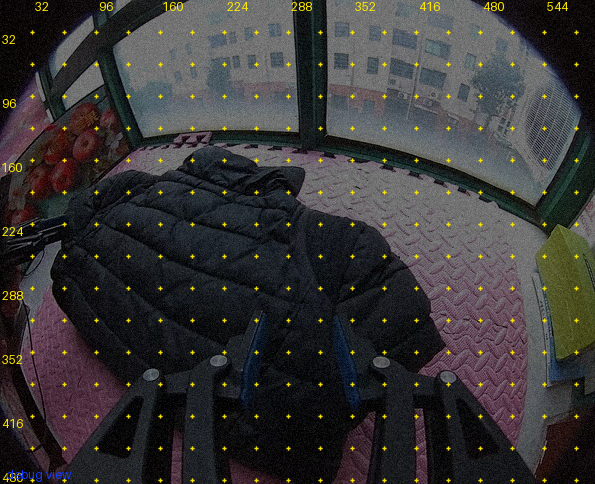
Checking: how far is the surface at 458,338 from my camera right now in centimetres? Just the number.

17.1

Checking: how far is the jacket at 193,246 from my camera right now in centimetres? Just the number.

16.4

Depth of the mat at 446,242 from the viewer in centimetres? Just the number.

23.7

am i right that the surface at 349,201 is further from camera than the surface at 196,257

Yes.

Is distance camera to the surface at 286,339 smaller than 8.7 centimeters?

No.

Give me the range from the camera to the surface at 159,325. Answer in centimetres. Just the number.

13.7

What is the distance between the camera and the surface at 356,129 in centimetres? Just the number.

33.4

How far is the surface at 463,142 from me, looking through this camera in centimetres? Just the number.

27.1

